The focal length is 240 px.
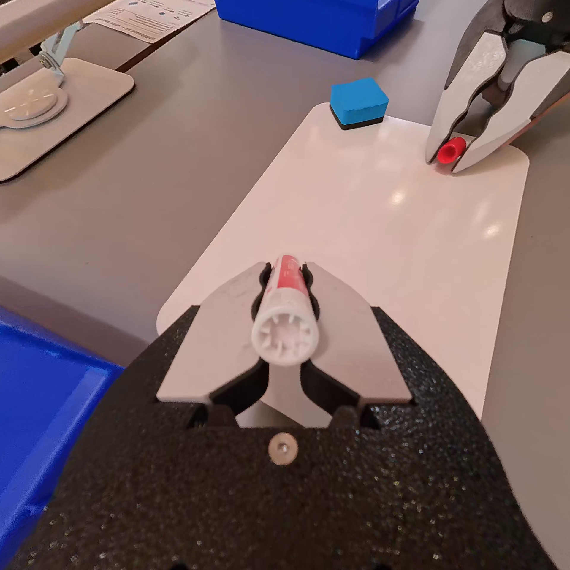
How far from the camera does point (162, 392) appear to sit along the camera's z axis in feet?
0.207

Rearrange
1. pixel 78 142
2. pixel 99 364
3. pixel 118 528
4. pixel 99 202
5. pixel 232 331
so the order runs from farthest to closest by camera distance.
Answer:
pixel 78 142 → pixel 99 202 → pixel 99 364 → pixel 232 331 → pixel 118 528

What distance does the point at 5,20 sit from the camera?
0.622ft

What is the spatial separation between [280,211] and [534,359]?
0.724 feet

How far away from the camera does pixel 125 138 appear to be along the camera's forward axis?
28.7cm

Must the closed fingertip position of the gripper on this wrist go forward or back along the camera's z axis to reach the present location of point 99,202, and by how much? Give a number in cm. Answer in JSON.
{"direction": "forward", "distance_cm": 10.3}

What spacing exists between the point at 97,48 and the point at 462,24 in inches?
22.12

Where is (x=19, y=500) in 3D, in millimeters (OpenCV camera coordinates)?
(-115, 93, 103)

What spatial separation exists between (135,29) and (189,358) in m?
0.602

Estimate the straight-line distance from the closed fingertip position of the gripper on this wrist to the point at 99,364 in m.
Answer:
0.109

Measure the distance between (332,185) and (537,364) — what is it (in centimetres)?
21.0

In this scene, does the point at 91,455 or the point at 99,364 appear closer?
the point at 91,455

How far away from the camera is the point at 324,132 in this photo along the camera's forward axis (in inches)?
10.59

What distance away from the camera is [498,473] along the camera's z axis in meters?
0.049

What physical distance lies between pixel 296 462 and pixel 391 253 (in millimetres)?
187

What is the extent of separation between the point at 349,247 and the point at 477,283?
0.333 feet

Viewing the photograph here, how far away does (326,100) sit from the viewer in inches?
11.59

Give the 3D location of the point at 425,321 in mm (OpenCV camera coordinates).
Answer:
(104, 27, 177)

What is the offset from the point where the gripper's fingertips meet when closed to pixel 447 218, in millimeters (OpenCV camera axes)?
(145, -49, 69)

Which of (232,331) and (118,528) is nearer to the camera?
(118,528)

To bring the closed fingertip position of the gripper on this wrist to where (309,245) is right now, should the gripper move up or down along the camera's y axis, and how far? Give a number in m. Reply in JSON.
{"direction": "up", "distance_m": 0.024}

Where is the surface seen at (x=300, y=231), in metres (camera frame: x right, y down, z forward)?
(0.014, -0.049, 0.216)

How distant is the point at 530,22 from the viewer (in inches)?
7.01

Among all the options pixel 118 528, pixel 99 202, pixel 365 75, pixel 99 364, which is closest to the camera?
pixel 118 528

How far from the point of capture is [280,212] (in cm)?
22.7

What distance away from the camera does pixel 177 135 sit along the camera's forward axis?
28.3cm

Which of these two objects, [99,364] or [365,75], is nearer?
[99,364]
